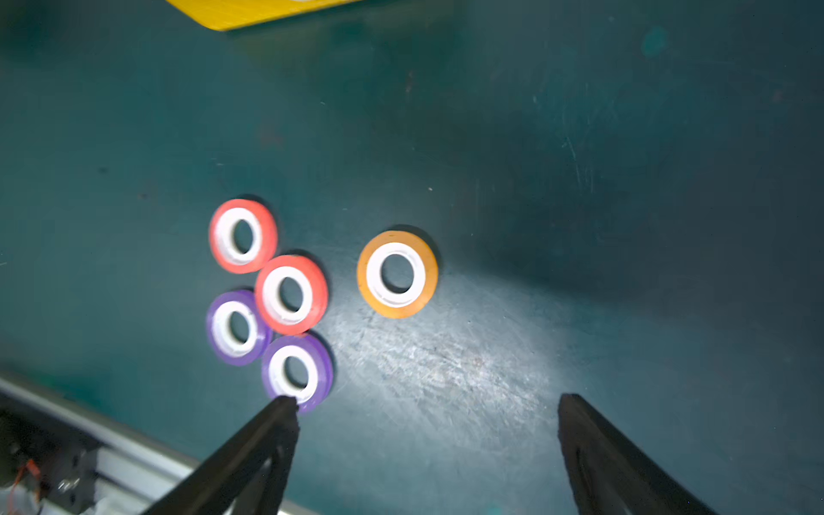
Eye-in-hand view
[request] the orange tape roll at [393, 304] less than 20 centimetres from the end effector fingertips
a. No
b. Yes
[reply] b
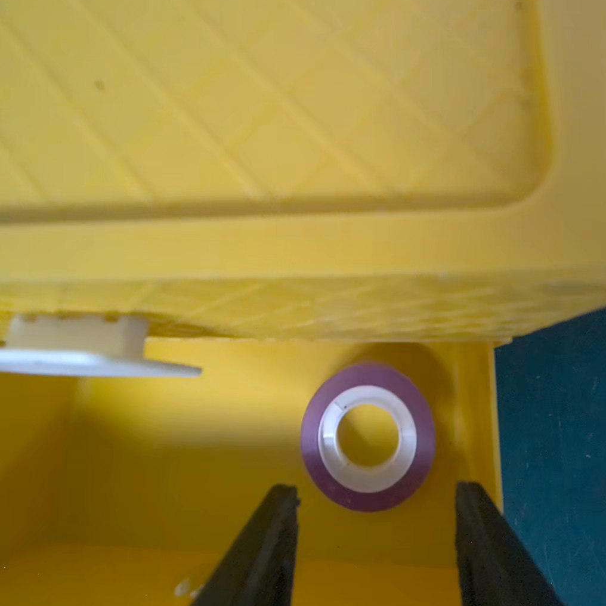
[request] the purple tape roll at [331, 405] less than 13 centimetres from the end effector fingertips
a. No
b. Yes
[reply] b
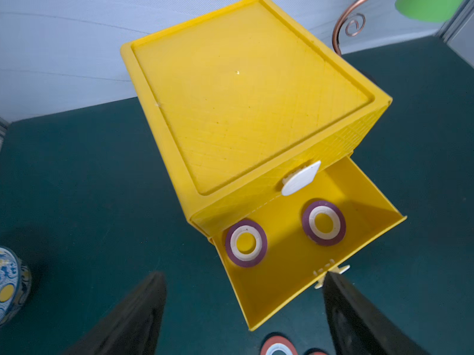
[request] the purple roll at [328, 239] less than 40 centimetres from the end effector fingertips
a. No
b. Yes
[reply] b
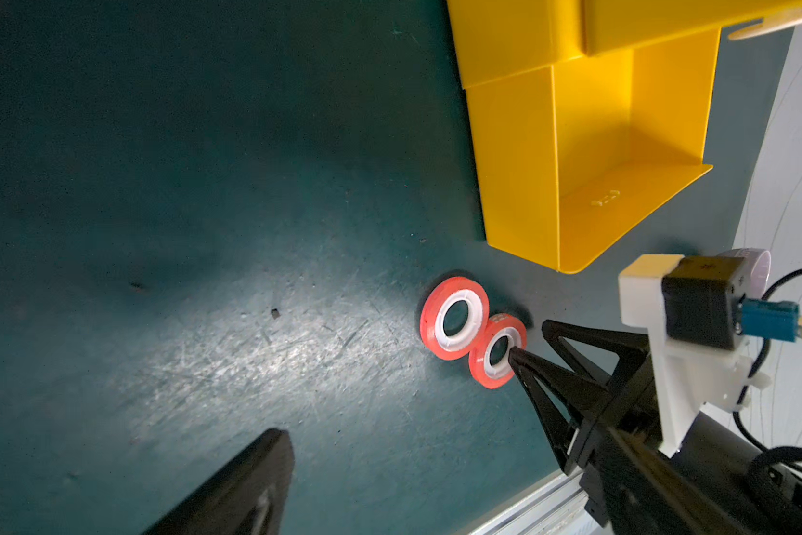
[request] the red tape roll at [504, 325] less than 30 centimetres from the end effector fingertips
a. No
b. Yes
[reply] b
